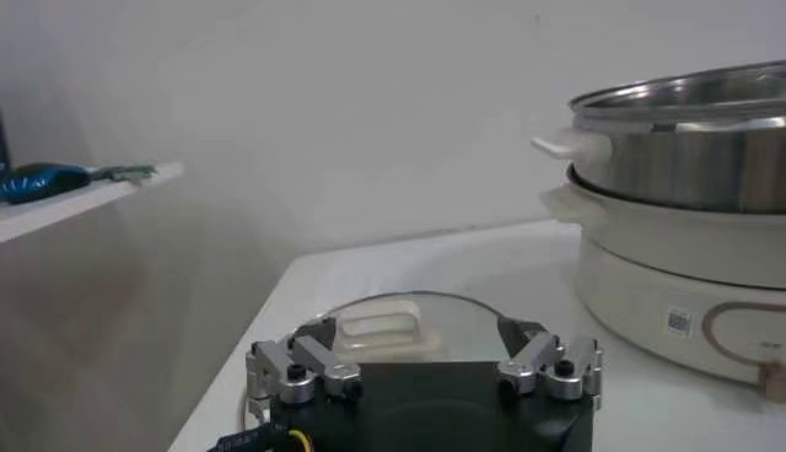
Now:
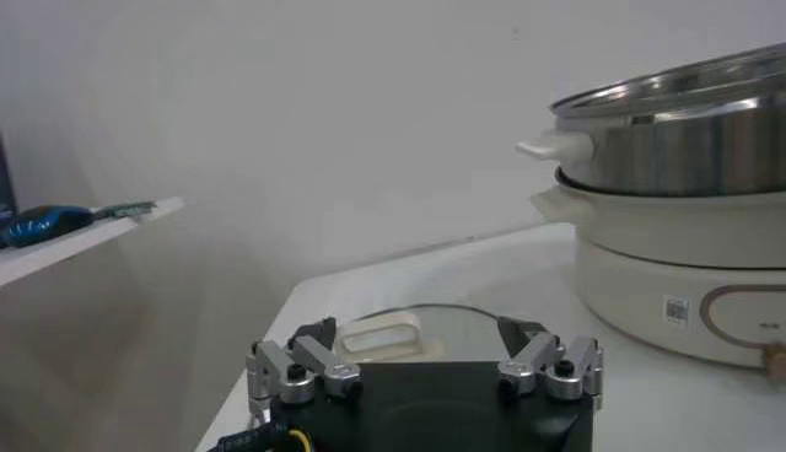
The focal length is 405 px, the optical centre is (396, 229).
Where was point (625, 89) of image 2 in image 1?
[646, 89]
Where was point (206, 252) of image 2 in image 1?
[204, 221]
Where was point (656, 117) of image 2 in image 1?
[678, 126]
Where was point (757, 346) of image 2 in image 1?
[755, 364]
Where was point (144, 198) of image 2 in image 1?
[142, 160]
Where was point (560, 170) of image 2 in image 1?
[573, 169]
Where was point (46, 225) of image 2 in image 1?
[41, 183]
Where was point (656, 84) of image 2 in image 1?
[679, 86]
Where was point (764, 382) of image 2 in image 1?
[761, 399]
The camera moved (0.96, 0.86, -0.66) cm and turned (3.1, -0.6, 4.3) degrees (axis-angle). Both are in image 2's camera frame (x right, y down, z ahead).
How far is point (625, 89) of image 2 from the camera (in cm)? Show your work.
Match in image 1: (646, 89)
Lens distortion: small
With the camera's turn undone = (646, 89) rotated by (-3.1, 0.6, -4.3) degrees = (637, 94)
Parallax in x = 637 - 625 = 12 px
Pixels from centre = 637 - 396 = 241 px
Depth = (focal length * move right - pixels from centre * move ahead) / parallax = (405 * 0.96 - 241 * (-0.66)) / 12 = (388.8 - (-159.06)) / 12 = 547.86 / 12 = 45.7 cm
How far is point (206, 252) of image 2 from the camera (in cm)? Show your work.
Match in image 1: (204, 221)
Lens distortion: small
With the camera's turn undone = (204, 221) rotated by (-3.1, 0.6, -4.3) degrees = (210, 257)
Parallax in y = 257 - 252 = 5 px, too small to triangulate
Depth by eye ≈ 75.9 cm
